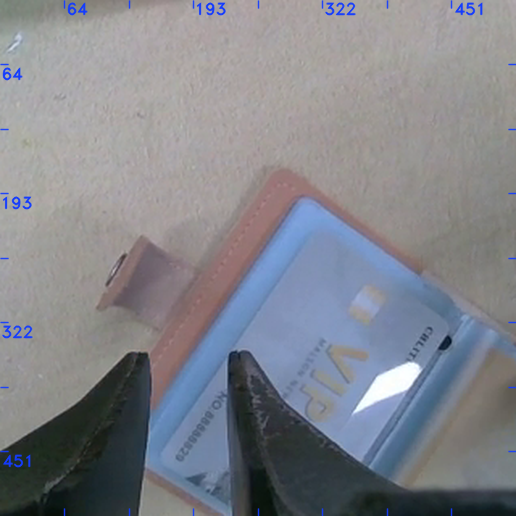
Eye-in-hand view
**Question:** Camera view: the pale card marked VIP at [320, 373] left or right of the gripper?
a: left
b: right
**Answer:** b

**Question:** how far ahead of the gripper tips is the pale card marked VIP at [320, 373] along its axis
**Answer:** 2.3 cm.

